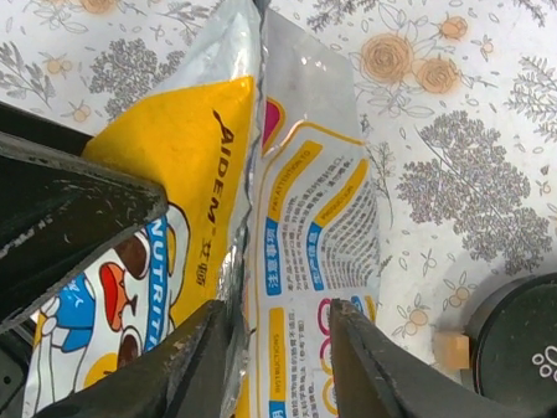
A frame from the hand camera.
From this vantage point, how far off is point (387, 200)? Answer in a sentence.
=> Its depth is about 40.7 cm.
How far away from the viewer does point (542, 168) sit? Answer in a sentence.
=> The camera is 39.9 cm from point (542, 168).
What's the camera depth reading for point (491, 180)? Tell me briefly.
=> Estimated at 40.1 cm.
